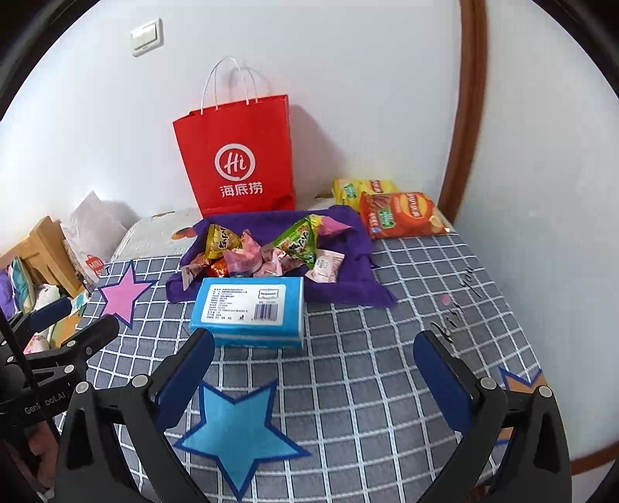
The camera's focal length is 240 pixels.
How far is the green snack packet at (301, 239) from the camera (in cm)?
39.6
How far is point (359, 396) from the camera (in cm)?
26.2
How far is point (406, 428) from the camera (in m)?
0.22
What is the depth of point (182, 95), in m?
0.39
